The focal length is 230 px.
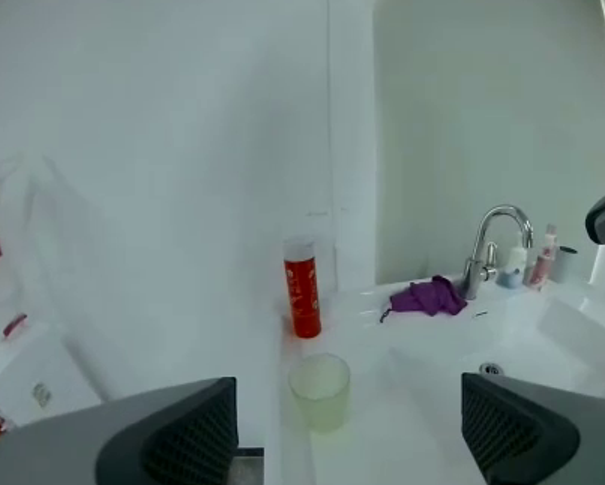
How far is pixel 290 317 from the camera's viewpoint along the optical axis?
0.501 meters

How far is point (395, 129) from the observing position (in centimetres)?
56.4

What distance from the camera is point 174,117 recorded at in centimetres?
46.3

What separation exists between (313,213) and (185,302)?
0.403m

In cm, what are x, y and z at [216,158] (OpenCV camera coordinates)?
(-18.5, -17.7, 48.2)

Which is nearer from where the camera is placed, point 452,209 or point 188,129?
point 188,129

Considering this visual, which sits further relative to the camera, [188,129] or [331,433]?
[188,129]

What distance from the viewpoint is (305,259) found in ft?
1.363

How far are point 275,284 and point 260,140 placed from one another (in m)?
0.322

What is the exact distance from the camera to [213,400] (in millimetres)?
81

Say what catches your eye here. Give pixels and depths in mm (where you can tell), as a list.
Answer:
- pale green cup (322, 391)
- purple cloth (427, 298): 463 mm
- red bottle (302, 292): 429 mm
- chrome faucet (472, 277): 464 mm

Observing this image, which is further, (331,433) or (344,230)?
(344,230)

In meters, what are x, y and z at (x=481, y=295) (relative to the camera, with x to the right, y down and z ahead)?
(0.482, 0.139, 0.481)

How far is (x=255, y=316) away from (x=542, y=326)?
2.845 feet

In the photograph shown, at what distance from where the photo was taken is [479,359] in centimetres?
41.0

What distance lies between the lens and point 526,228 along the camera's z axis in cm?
30.7

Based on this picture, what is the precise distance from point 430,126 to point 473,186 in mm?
241

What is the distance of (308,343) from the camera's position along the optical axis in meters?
0.450
